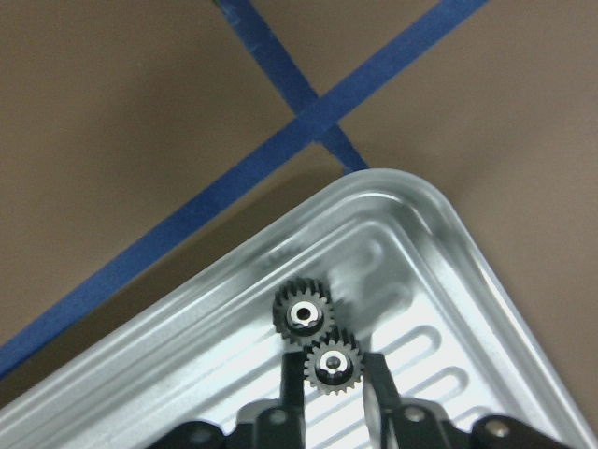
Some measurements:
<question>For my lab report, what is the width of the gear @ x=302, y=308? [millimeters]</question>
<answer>Maybe 21 millimeters.</answer>
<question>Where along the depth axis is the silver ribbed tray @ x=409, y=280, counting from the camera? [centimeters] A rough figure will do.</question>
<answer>About 16 centimeters.</answer>
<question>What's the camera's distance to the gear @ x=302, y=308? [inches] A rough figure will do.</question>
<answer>Depth: 6 inches.</answer>
